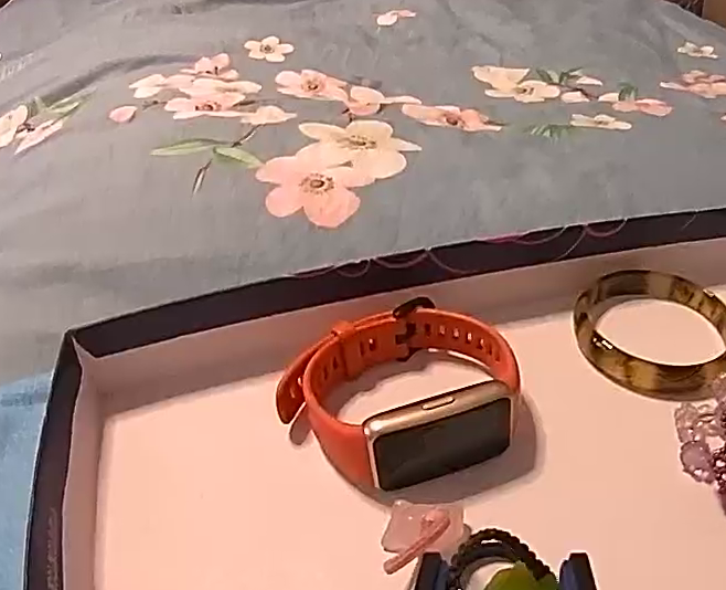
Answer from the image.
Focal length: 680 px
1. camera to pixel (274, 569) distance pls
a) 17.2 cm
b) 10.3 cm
a) 17.2 cm
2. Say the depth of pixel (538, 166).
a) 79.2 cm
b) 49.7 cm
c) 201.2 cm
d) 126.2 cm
b) 49.7 cm
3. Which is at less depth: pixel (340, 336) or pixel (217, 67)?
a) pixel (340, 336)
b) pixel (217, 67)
a) pixel (340, 336)
